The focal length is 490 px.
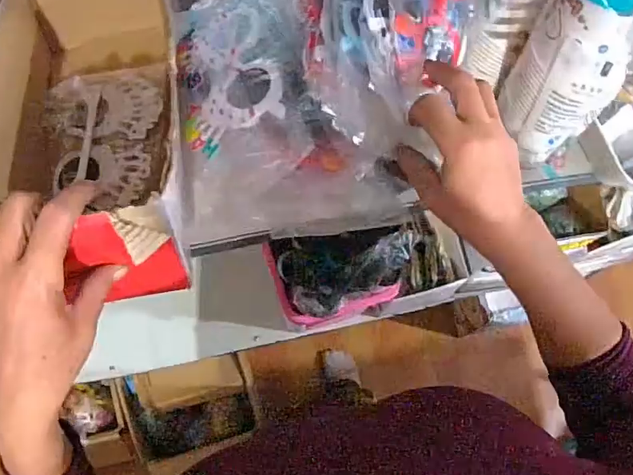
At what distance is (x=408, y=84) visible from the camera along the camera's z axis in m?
0.352

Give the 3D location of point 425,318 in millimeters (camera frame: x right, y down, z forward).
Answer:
(315, 226, 1371)

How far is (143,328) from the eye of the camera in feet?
2.758

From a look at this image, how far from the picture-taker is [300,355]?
4.525 feet

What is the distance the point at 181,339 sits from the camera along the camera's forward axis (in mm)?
845

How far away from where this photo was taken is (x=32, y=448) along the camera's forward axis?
24.0 cm

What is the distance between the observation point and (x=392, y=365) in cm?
144.0

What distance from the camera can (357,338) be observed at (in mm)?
1406

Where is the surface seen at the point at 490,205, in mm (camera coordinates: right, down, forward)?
(119, -24, 323)

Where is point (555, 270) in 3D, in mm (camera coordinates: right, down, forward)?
(182, 21, 340)

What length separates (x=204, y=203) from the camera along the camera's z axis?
1.298ft

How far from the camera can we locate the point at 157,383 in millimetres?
963
